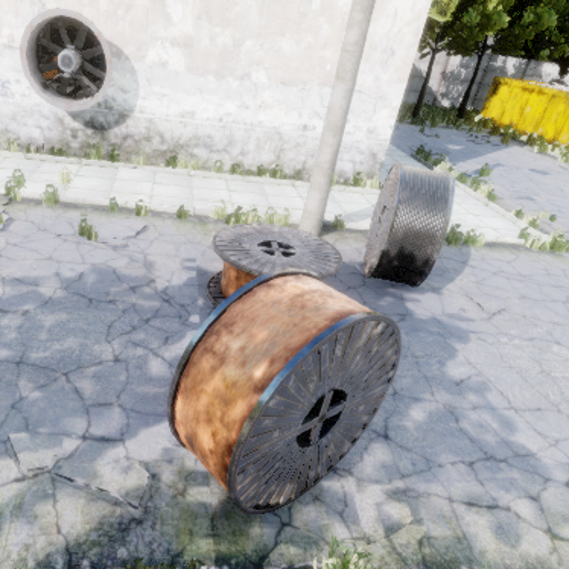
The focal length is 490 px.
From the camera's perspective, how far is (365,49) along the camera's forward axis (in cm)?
1400

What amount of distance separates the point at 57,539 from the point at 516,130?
33.3 metres

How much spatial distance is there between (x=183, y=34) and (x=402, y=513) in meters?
12.4

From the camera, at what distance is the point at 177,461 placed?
476 centimetres

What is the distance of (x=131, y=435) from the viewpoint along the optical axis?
4.93 meters

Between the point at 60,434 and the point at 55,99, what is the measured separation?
34.7 feet

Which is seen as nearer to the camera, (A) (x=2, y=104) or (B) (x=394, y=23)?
(A) (x=2, y=104)

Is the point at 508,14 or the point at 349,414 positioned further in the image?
the point at 508,14

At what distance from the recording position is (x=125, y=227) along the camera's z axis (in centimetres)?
968

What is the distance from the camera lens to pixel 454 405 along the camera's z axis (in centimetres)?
664

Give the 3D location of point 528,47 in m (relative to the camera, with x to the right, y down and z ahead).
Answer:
(16.65, -16.30, 39.10)

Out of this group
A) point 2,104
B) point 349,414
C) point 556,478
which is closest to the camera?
point 349,414

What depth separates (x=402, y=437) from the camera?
5.86 m

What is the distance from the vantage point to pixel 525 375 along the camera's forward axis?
7.69 meters

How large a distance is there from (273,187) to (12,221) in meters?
7.20

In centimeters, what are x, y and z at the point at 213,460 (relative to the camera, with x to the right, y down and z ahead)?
(-58, 143, 377)

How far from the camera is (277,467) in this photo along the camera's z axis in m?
4.09

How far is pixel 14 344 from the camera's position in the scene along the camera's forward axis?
5838 mm

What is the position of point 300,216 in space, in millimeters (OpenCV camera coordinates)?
(293, -1591, 12313)

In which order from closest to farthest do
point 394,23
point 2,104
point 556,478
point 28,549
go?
point 28,549
point 556,478
point 2,104
point 394,23

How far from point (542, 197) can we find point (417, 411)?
1457 centimetres

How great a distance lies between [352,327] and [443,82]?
38694mm

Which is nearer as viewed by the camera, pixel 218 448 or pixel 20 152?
pixel 218 448
